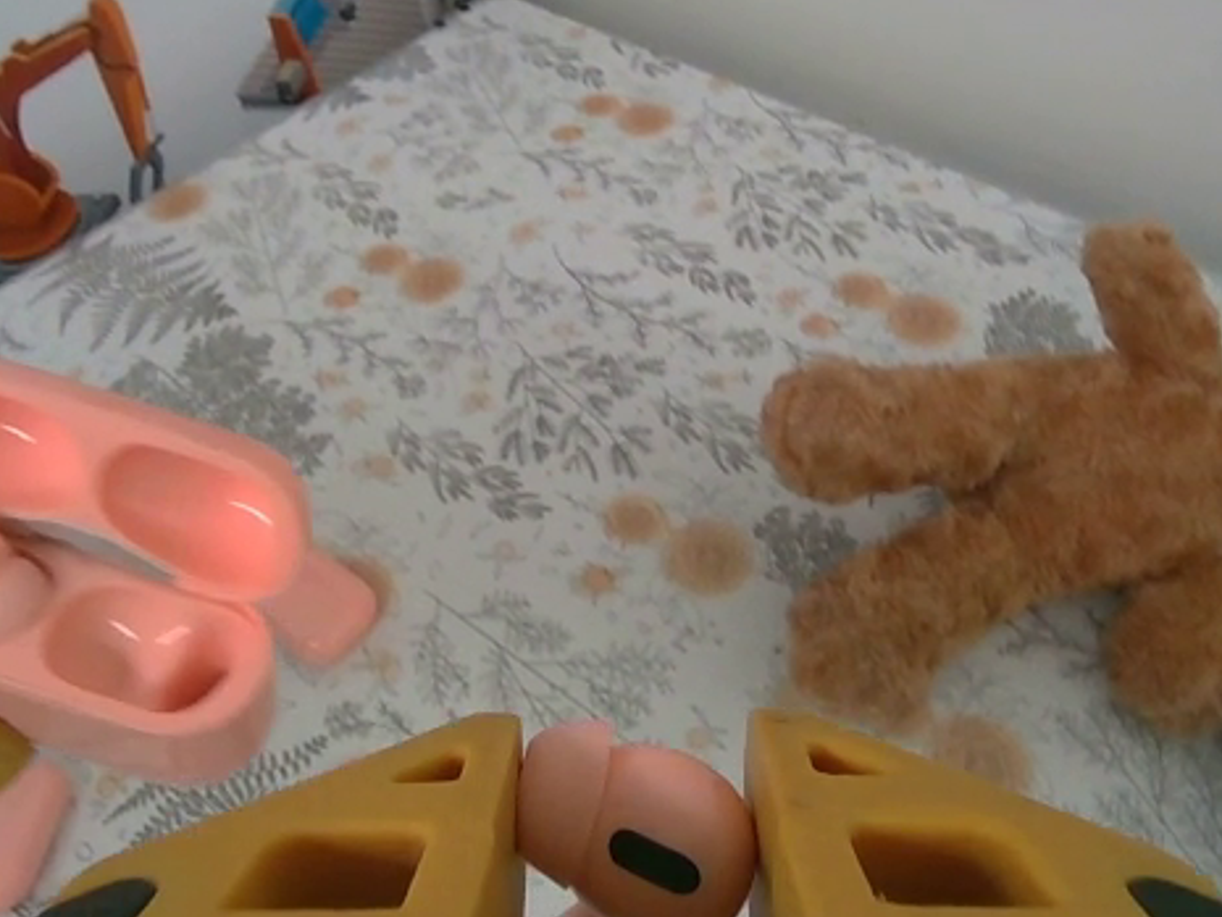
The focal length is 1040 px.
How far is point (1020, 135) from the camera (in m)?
0.66
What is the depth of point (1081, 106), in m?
0.62
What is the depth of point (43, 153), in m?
0.73
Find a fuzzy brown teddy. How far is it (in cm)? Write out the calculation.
Position in the image: (1157, 476)
Opposite edges: (1115, 224), (1115, 692)
Size in the image = 692 − 224 = 468 px
Physical size ≈ 19.5 cm
Depth = focal length × physical size / size in the image = 1040 × 19.5 / 468 = 43.3 cm
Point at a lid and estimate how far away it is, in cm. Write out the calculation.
Position in the image: (40, 450)
Opposite edges: (70, 542), (121, 398)
Size in the image = √((121 − 70)² + (542 − 398)²) = 153 px
Physical size ≈ 2.1 cm
Depth = focal length × physical size / size in the image = 1040 × 2.1 / 153 = 14.3 cm
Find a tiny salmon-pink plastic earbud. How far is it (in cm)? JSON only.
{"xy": [642, 831], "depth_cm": 8.3}
